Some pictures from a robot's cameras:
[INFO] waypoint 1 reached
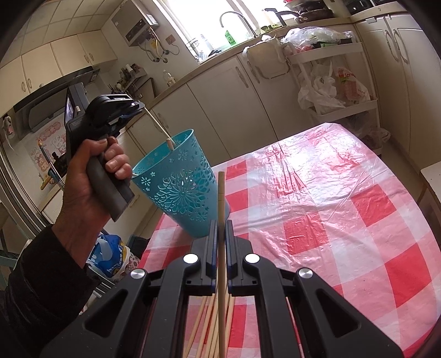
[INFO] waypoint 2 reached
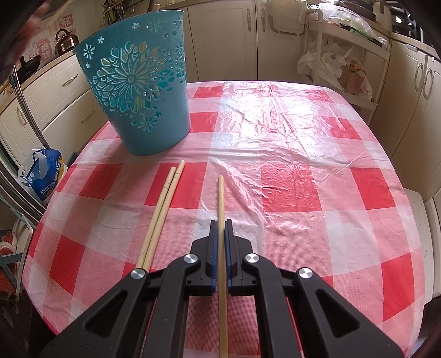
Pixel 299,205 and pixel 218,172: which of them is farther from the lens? That would be pixel 218,172.
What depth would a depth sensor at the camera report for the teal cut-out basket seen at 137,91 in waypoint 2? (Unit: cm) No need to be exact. Looks like 13 centimetres.
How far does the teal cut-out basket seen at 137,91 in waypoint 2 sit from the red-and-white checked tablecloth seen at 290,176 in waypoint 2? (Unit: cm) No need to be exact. Around 17 centimetres.
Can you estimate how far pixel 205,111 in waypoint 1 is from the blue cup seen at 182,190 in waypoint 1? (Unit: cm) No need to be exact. approx 95 centimetres
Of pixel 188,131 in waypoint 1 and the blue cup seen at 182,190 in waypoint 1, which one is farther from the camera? I'd go with pixel 188,131 in waypoint 1.
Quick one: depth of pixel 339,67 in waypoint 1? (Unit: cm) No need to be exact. I'd estimate 54 centimetres.
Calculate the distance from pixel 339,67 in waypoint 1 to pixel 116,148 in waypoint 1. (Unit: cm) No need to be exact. Estimated: 97 centimetres.
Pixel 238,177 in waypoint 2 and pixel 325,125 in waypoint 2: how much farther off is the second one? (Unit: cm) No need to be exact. 4 centimetres, approximately.
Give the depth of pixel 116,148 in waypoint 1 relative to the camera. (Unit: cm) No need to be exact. Somewhere near 19 centimetres.
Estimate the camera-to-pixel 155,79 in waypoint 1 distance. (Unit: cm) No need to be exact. Depth: 144 centimetres.
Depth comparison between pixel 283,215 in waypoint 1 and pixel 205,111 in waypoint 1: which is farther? The farther one is pixel 205,111 in waypoint 1.
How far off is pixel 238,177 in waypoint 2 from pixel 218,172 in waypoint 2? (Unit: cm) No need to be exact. Approximately 2 centimetres.
